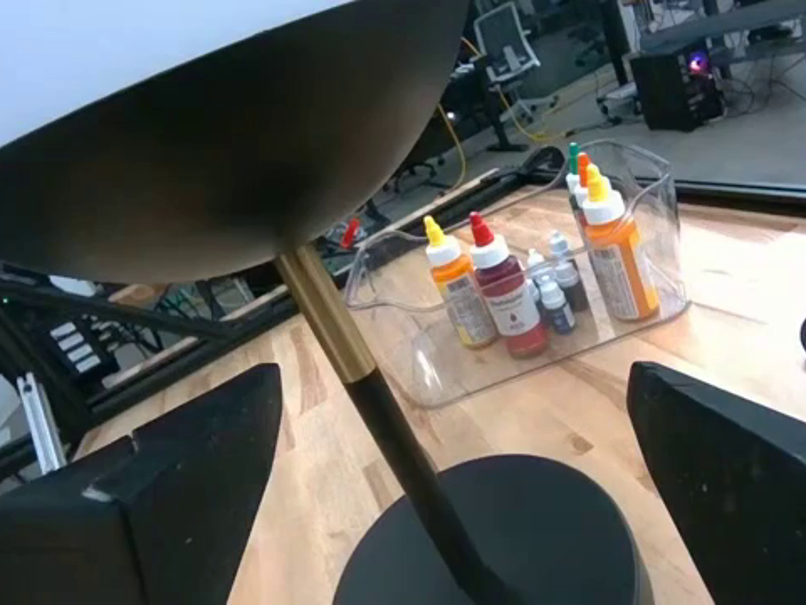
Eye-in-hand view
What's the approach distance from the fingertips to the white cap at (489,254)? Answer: 11.6 in
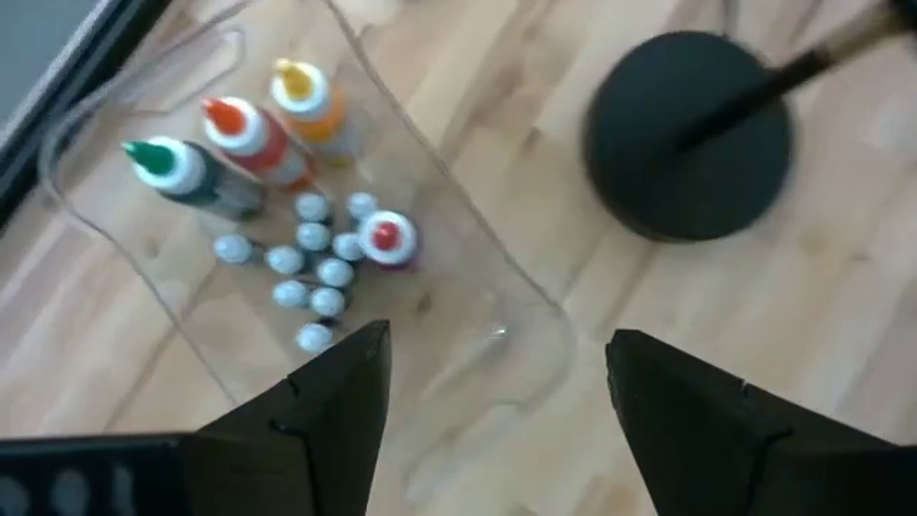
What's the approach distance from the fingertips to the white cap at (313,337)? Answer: 6.7 in
